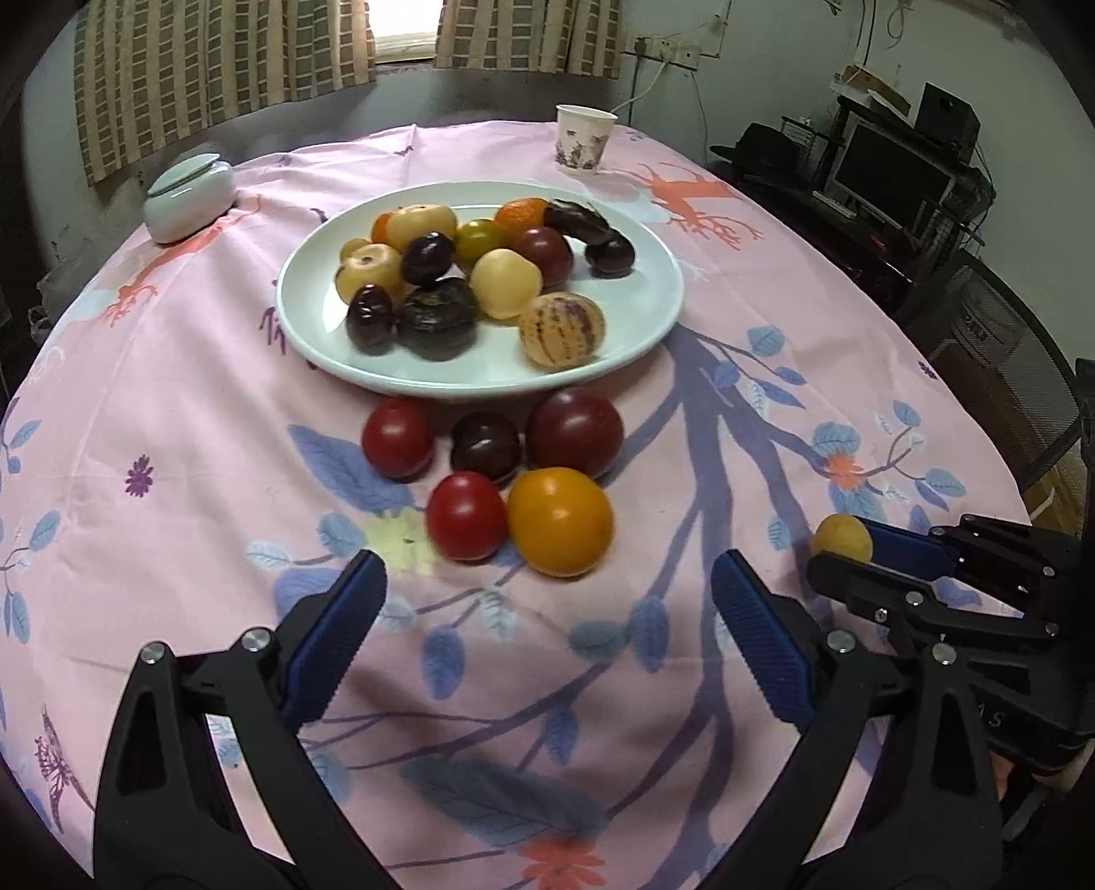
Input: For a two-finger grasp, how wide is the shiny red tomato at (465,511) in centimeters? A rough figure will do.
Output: 3cm
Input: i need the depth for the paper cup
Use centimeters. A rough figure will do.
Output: 38cm
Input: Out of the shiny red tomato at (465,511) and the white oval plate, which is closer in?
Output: the shiny red tomato
